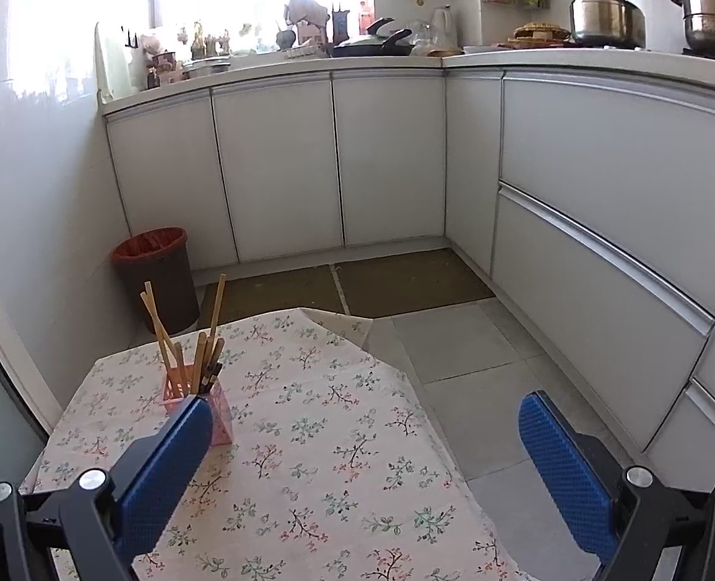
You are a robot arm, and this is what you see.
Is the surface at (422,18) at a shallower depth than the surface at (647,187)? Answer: no
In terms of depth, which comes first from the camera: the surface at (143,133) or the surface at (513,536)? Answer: the surface at (513,536)
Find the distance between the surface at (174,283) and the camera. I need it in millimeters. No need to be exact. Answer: about 1111 mm
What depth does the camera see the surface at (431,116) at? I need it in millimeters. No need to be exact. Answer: about 1247 mm
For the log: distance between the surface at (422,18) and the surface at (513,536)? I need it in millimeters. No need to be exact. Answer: about 2001 mm
